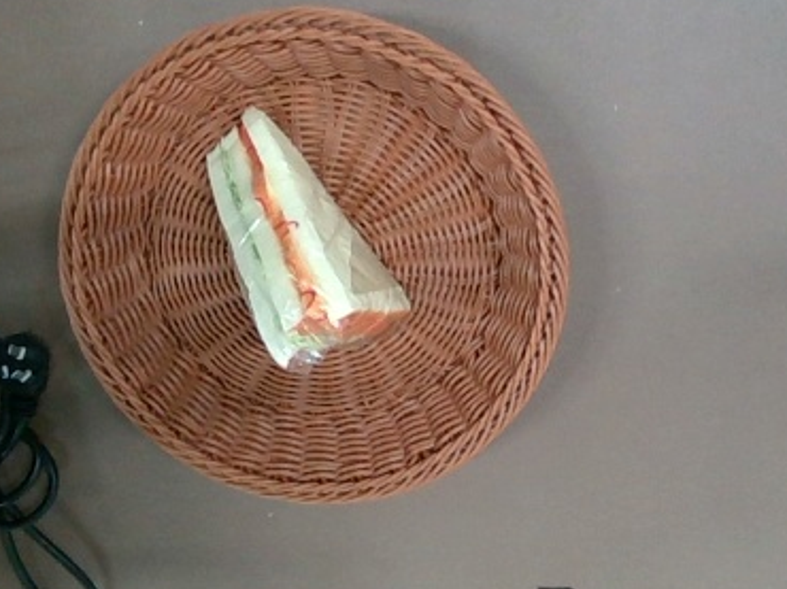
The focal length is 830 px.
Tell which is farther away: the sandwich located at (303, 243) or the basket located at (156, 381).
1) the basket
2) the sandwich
1

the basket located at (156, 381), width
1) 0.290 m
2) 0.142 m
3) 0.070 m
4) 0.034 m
1

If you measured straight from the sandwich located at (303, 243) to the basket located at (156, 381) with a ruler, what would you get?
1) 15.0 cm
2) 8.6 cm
1

